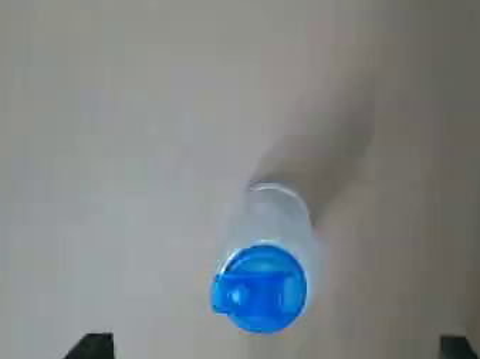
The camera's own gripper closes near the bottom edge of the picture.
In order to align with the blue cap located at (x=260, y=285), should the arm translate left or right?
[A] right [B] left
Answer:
B
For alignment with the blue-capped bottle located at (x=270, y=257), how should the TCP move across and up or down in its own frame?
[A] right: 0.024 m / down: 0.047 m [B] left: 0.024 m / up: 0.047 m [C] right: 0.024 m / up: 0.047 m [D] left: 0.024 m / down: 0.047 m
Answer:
D
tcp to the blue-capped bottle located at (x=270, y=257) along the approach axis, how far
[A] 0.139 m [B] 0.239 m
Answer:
B
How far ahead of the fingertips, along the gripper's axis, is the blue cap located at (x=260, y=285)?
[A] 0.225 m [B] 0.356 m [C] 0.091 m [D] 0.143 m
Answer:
A
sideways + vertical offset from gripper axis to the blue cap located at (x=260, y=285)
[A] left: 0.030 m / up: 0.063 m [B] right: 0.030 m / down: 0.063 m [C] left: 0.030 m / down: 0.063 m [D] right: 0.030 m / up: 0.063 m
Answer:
C
